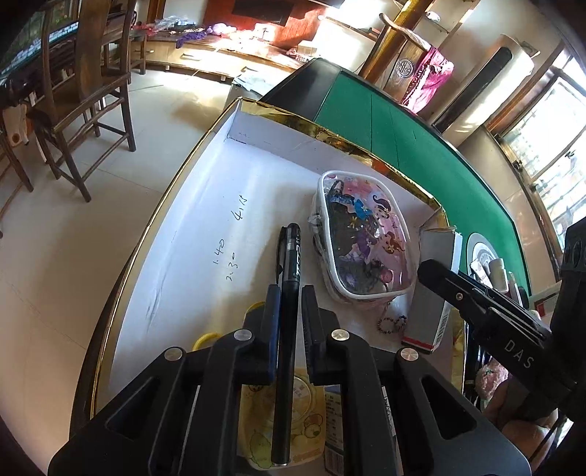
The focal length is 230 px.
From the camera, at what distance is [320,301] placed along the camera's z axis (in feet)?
0.465

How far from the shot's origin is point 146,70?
1.296 metres

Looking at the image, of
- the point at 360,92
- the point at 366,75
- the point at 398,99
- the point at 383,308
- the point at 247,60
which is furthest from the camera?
the point at 247,60

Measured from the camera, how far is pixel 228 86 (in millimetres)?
1459

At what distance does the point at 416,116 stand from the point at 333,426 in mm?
633

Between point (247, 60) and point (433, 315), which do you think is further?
point (247, 60)

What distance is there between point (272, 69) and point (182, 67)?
788 millimetres

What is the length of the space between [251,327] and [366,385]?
50mm

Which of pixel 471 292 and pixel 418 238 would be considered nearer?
pixel 471 292

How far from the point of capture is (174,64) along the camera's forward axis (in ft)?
4.205

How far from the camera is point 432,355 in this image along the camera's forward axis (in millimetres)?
147

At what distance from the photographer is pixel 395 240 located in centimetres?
14.8

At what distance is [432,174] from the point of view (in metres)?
0.326

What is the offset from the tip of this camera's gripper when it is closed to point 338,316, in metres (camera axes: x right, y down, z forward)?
(0.033, 0.017, 0.012)

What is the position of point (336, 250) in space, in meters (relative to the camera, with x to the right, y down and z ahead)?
(0.028, 0.006, 0.135)

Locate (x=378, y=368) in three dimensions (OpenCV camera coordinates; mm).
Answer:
(30, 44, 64)

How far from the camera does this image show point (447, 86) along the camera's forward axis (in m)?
1.216

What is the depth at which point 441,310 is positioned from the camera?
0.127 m

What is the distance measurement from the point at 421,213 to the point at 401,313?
4.38 inches

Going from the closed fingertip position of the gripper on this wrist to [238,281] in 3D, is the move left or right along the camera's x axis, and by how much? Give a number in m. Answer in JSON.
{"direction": "left", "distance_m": 0.030}

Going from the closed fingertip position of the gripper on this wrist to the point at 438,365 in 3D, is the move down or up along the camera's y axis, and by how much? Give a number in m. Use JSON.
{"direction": "down", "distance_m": 0.072}

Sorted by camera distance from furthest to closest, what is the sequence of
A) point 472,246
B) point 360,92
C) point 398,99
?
1. point 398,99
2. point 360,92
3. point 472,246

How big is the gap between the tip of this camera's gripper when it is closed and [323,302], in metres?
0.026

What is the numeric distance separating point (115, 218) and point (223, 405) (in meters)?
1.073

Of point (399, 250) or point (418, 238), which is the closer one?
point (399, 250)

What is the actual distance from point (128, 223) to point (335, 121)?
94.0cm

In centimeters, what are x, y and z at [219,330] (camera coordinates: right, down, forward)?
(-3.8, 4.8, 10.9)
